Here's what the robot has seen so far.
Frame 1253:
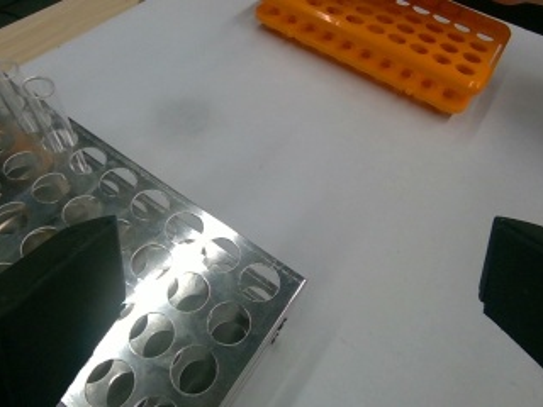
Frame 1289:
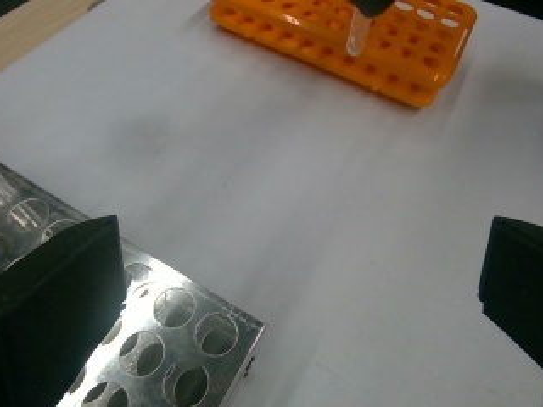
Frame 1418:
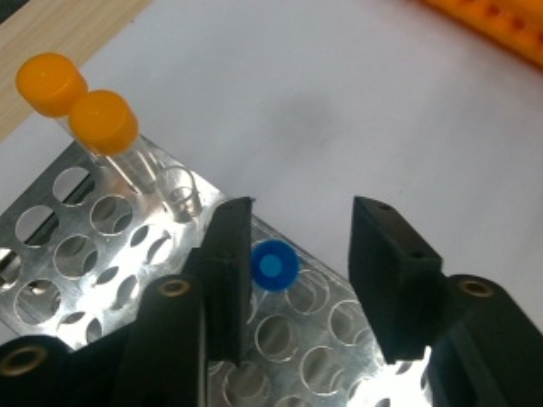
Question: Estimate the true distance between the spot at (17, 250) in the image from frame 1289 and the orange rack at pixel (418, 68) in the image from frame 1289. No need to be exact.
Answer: approx. 311 millimeters

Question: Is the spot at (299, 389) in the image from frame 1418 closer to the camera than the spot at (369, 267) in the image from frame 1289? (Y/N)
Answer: Y

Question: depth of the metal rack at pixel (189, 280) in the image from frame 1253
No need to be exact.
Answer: approx. 172 millimeters

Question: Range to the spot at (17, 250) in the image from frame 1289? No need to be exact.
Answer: approx. 179 millimeters

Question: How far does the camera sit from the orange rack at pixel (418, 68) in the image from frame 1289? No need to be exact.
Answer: approx. 308 millimeters

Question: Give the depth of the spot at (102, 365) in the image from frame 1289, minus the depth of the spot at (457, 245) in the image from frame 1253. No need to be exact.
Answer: -128 millimeters

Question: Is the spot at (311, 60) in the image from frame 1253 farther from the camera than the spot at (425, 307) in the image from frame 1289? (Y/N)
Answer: Y

